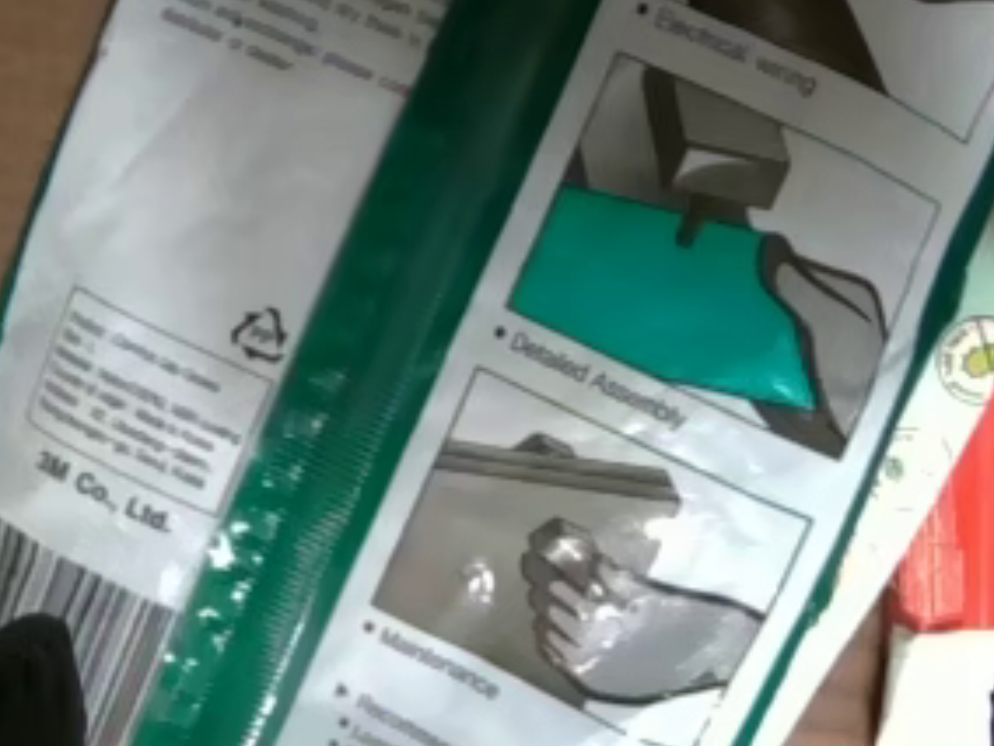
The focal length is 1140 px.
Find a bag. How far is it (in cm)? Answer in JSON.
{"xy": [425, 527], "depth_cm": 15.5}
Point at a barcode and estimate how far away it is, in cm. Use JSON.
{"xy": [19, 579], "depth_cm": 16.7}
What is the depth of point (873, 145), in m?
0.151
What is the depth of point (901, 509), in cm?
16.8
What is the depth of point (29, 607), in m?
0.166
